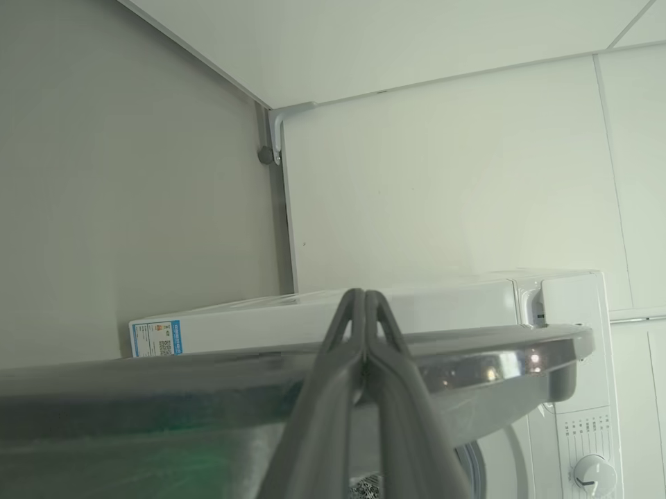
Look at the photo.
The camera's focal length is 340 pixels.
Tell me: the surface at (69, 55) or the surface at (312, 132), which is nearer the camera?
the surface at (69, 55)
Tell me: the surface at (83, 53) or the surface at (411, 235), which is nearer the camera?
the surface at (83, 53)
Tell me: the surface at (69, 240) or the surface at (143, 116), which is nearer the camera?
the surface at (69, 240)
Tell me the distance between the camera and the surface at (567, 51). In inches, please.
28.3 inches
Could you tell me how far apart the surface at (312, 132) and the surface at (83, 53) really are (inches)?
20.6 inches
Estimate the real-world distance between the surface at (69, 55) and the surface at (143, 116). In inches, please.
6.5 inches
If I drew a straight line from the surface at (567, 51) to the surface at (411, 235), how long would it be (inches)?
22.1 inches
